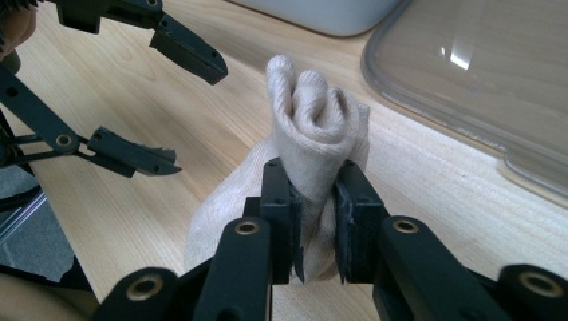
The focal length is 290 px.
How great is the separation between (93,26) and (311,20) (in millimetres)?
129

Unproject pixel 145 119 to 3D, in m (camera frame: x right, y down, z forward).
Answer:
(-0.108, -0.032, 0.227)

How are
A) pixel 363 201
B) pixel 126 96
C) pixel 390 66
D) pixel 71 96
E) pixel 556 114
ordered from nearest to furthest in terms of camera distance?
pixel 363 201 → pixel 556 114 → pixel 390 66 → pixel 126 96 → pixel 71 96

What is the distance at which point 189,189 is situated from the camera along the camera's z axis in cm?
18.6

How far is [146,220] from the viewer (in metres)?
0.186

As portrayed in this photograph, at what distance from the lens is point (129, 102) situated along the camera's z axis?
9.56 inches

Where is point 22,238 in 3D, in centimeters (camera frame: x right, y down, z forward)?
(-105.0, 31.6, 116.2)

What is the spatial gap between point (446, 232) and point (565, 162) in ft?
0.199

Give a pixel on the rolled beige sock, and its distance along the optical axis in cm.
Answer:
(315, 143), 8.1 cm

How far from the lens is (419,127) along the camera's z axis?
158 millimetres

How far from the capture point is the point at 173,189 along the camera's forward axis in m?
0.190

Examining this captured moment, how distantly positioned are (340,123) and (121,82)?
244 mm

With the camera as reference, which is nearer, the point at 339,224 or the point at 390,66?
the point at 339,224

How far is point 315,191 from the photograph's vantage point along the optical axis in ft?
0.284

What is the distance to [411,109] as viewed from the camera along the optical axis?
0.532ft

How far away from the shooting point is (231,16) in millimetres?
248

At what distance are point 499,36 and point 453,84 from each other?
0.132 ft

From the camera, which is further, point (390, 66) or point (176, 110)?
point (176, 110)
